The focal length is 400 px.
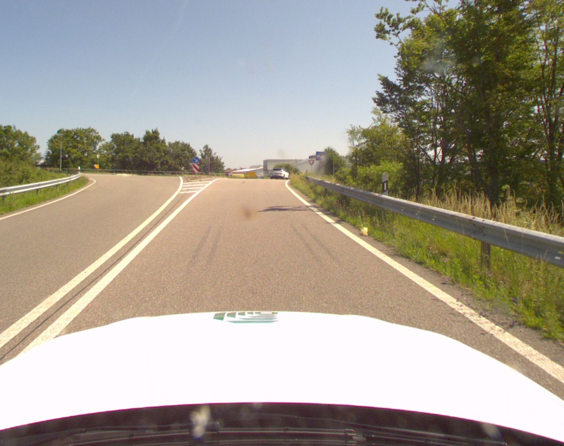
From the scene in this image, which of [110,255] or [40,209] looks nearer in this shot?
[110,255]

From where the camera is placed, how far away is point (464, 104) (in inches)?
506

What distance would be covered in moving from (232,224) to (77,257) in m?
3.94

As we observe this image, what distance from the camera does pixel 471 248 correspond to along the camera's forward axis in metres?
6.24

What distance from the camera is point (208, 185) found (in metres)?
26.0

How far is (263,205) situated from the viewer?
13790 millimetres

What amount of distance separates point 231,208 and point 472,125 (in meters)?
7.83

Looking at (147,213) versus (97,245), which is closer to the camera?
(97,245)

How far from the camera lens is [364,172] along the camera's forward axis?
2746cm

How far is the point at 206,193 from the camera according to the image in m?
19.3

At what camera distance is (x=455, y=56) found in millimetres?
11539

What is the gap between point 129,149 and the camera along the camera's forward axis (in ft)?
228

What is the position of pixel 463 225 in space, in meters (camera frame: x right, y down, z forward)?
(2.61, -0.01, 6.22)

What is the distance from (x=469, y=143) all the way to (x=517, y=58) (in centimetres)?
289

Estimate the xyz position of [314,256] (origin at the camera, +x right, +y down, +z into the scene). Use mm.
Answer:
(487, 497, 6616)

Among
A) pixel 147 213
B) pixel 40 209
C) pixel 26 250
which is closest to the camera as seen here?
pixel 26 250

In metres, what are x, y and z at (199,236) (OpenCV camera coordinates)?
(-1.71, 0.26, 8.19)

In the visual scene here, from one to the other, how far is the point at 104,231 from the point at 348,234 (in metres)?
5.38

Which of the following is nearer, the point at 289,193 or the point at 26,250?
the point at 26,250

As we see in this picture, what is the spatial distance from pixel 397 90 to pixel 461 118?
6.12 meters

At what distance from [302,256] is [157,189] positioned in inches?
691

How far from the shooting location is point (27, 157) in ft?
221

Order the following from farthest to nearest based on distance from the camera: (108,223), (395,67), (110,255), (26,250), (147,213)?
1. (395,67)
2. (147,213)
3. (108,223)
4. (26,250)
5. (110,255)
